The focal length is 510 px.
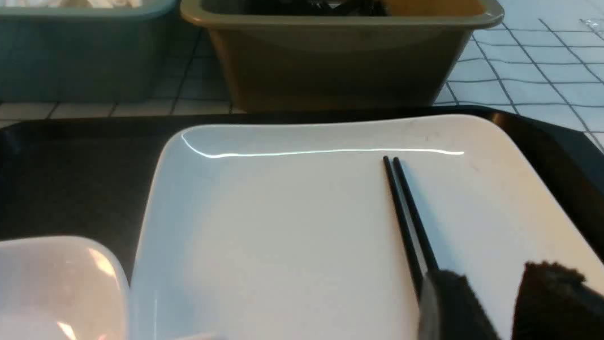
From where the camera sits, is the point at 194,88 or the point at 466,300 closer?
the point at 466,300

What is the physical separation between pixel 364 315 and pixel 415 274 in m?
0.042

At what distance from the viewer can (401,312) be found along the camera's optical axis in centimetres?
27.3

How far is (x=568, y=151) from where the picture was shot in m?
0.349

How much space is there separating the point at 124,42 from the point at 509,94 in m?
0.339

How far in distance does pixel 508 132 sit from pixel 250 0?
0.350m

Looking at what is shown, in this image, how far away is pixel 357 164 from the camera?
374 millimetres

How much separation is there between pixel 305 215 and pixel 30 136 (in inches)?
8.46

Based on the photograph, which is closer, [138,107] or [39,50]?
[39,50]

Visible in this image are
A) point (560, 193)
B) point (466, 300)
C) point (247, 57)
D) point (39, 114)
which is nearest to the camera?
point (466, 300)

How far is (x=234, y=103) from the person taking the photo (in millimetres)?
436

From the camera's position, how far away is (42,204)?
334mm

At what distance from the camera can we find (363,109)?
0.435 meters

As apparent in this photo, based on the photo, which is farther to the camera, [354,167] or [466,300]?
[354,167]

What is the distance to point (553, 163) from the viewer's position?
1.175 ft

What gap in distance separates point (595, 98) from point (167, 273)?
414 mm

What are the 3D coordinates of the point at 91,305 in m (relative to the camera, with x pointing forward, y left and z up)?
(0.251, 0.102, -0.066)

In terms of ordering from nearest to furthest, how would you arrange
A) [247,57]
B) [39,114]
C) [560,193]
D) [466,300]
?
1. [466,300]
2. [560,193]
3. [247,57]
4. [39,114]

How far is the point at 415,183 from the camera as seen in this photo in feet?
1.178

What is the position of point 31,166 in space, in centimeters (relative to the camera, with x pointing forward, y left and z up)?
(36.5, 19.1, 0.3)

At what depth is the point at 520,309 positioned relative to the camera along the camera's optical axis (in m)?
0.106

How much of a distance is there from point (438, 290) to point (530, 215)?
26.1cm

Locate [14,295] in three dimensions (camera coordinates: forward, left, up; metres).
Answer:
(0.261, 0.145, -0.063)
